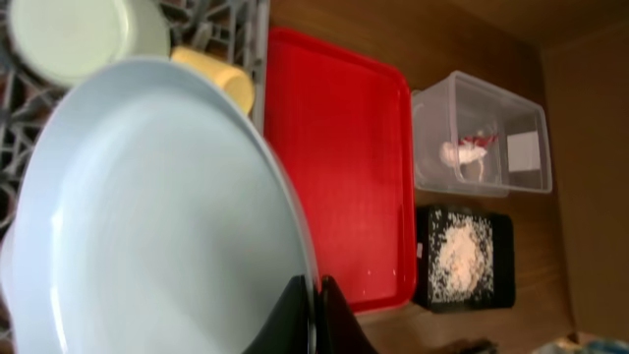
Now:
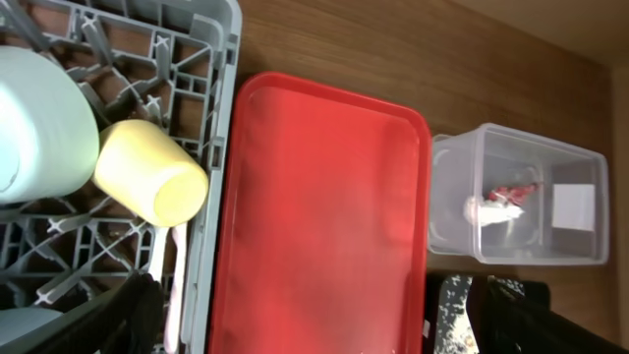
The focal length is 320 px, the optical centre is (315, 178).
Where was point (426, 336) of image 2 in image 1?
[419, 257]
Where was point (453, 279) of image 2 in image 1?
[436, 214]
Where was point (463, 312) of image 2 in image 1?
[446, 241]
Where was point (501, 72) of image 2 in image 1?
[458, 46]
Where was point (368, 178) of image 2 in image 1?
[362, 123]
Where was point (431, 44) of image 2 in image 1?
[403, 18]
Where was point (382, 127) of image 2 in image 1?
[371, 82]
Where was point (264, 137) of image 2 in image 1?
[278, 82]
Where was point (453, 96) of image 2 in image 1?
[423, 62]
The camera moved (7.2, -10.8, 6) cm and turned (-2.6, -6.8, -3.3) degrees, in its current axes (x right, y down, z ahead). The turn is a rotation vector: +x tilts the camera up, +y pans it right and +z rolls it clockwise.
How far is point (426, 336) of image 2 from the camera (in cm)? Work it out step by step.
Match in image 1: (419, 257)
Lens distortion: small
With the camera's turn undone = (419, 257) rotated by (2.6, 6.8, 3.3) degrees = (457, 252)
Disparity in y = 252 - 336 = -84 px
Pixels from centre = 252 - 178 = 74 px
Depth = (focal length * move down - pixels from centre * move ahead) / disparity = (320 * (-10.8) - 74 * 6) / (-84) = (-3456 - 444) / (-84) = -3900 / (-84) = 46.4 cm
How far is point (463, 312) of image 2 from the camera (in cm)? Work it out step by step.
Match in image 1: (446, 241)
Lens distortion: small
With the camera's turn undone = (446, 241) rotated by (2.6, 6.8, 3.3) degrees = (488, 238)
Disparity in y = 238 - 312 = -74 px
Pixels from centre = 238 - 178 = 60 px
Depth = (focal length * move down - pixels from centre * move ahead) / disparity = (320 * (-10.8) - 60 * 6) / (-74) = (-3456 - 360) / (-74) = -3816 / (-74) = 51.6 cm
